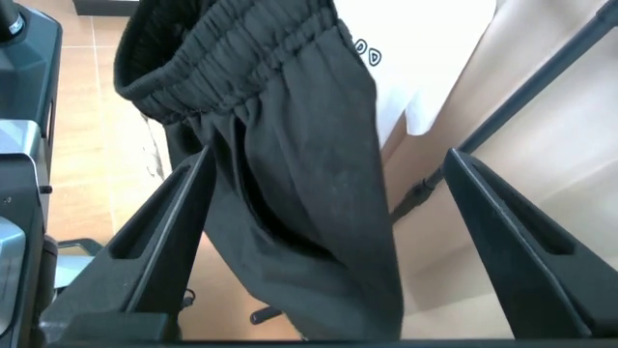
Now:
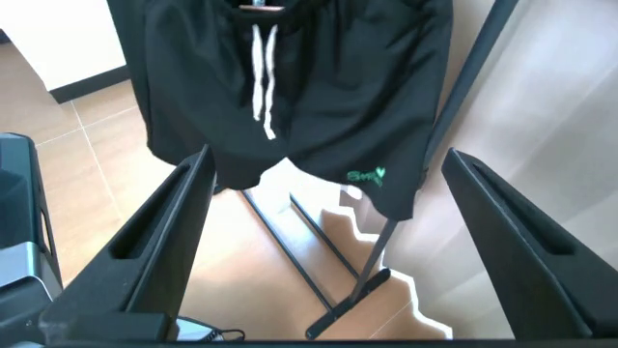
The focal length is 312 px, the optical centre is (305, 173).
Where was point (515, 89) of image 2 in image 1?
[534, 143]
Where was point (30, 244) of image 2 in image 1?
[33, 123]
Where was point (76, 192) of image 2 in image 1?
[68, 107]
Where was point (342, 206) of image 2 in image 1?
hidden
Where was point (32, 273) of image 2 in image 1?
[27, 151]
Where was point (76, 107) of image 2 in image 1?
[94, 25]
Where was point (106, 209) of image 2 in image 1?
[93, 133]
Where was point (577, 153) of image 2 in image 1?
[570, 219]
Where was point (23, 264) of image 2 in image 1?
[19, 140]
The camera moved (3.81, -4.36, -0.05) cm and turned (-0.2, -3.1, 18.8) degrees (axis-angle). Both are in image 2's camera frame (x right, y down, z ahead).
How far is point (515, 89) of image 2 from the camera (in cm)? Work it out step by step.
Match in image 1: (534, 143)
Lens distortion: small
With the camera's turn undone = (534, 143) rotated by (0.2, 3.1, -18.8) degrees = (538, 63)
Parallax in y = 63 - 89 = -26 px
Pixels from centre = 63 - 173 = -110 px
Depth = (focal length * move down - pixels from centre * move ahead) / parallax = (312 * (-4.36) - (-110) * (-0.05)) / (-26) = (-1360.32 - 5.5) / (-26) = -1365.82 / (-26) = 52.5 cm
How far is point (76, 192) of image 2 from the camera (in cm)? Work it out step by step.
Match in image 1: (68, 107)
Lens distortion: small
With the camera's turn undone = (68, 107) rotated by (0.2, 3.1, -18.8) degrees = (85, 183)
Parallax in x = 85 - 76 = 9 px, too small to triangulate
Depth by eye ~ 140.2 cm
